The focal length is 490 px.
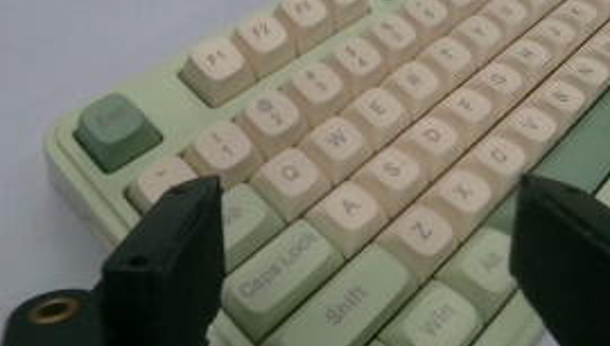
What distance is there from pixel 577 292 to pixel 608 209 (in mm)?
15

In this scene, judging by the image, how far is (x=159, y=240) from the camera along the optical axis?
0.073 meters

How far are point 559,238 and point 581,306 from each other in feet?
0.037

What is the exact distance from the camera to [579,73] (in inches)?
6.80

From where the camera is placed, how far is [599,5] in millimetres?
196

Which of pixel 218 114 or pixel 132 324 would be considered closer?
pixel 132 324

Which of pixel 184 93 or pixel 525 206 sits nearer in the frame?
pixel 525 206

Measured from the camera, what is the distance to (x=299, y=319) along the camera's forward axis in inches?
4.67

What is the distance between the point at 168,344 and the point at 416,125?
0.110 metres

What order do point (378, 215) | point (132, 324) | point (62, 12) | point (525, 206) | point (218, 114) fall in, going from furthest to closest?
1. point (62, 12)
2. point (218, 114)
3. point (378, 215)
4. point (525, 206)
5. point (132, 324)

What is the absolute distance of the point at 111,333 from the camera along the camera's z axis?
68mm

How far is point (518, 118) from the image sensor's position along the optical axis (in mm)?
159

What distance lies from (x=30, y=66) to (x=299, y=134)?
0.426 feet

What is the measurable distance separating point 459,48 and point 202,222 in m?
0.129

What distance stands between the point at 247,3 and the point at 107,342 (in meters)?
0.199

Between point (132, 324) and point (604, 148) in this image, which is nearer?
point (132, 324)

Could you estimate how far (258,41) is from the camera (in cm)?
16.3

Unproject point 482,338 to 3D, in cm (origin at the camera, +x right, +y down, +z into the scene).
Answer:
(4.5, 4.2, 12.3)

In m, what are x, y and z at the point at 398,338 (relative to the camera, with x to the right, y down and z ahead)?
(0.023, 0.040, 0.119)

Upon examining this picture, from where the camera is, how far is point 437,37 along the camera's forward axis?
182mm

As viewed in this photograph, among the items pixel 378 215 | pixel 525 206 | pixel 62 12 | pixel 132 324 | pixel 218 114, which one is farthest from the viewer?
pixel 62 12

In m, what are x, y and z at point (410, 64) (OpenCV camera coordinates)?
(0.036, -0.037, 0.168)

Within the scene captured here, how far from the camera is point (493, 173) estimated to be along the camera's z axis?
14.6 cm
